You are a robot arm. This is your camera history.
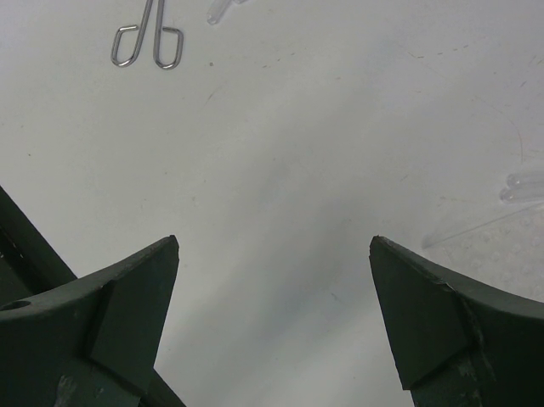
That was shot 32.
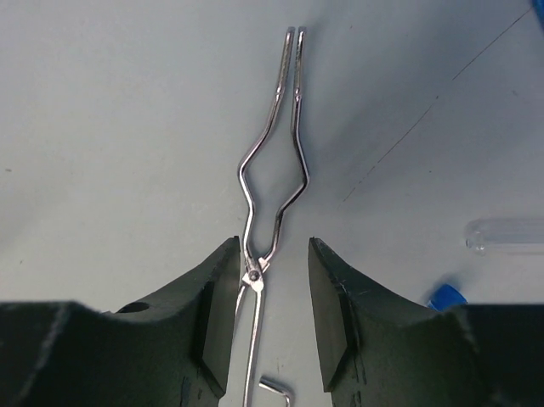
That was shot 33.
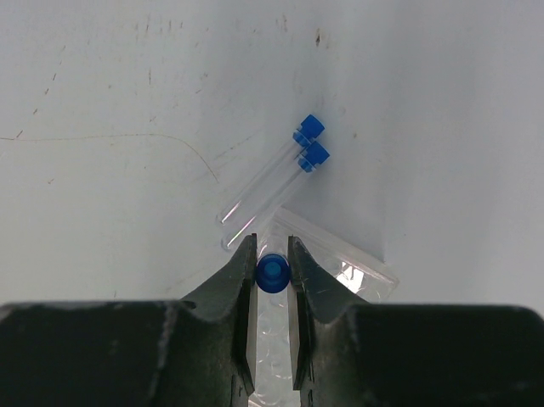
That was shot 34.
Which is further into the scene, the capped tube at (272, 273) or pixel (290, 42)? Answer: pixel (290, 42)
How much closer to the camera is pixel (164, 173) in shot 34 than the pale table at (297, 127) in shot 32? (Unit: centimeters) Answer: 11.7 cm
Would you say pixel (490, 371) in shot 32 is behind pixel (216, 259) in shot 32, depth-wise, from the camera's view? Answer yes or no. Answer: no
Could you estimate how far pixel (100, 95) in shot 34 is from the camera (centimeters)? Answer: 21.1 cm
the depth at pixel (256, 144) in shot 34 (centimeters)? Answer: 20.4 cm
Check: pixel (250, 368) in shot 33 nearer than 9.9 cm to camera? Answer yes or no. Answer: no
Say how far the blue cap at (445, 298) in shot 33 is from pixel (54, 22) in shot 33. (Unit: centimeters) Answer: 24.1 cm
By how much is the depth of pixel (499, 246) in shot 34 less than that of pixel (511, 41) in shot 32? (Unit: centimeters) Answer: 13.0 cm
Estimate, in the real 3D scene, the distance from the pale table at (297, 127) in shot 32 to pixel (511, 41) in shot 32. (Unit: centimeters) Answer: 22.8 cm
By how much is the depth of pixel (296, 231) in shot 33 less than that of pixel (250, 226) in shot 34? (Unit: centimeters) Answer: 3.4 cm
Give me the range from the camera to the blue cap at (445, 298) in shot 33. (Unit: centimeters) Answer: 17.0 cm
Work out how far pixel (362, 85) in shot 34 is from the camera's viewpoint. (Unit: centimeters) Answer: 19.5 cm
